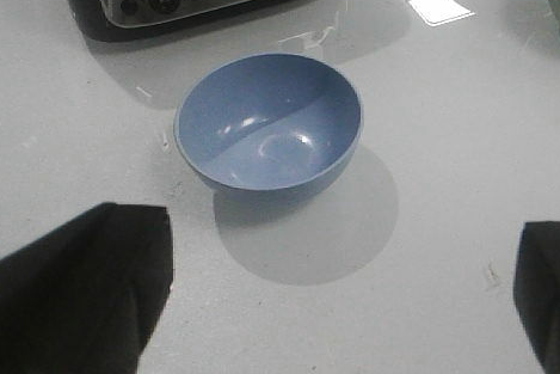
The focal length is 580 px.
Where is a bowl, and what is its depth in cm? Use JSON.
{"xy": [268, 126], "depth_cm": 47.7}
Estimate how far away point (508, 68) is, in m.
0.54
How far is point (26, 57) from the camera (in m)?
0.55
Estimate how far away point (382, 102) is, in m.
0.51
